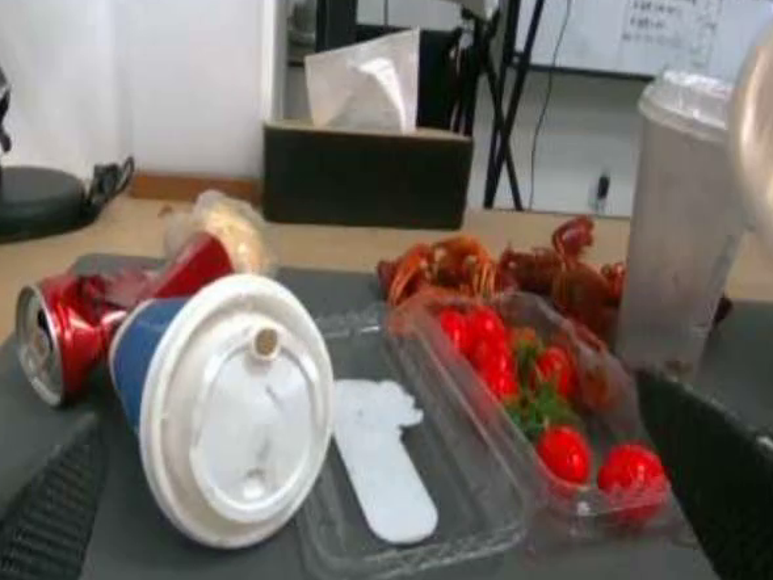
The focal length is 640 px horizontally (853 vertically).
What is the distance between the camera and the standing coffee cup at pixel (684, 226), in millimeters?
The standing coffee cup at pixel (684, 226) sits about 421 millimeters away.

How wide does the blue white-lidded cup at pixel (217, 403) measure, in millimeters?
89 millimeters

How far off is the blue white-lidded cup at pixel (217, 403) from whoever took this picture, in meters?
0.260 meters from the camera.

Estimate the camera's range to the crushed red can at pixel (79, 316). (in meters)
Maybe 0.357 meters.

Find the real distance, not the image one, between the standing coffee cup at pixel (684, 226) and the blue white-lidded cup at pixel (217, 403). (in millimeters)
About 337 millimeters.

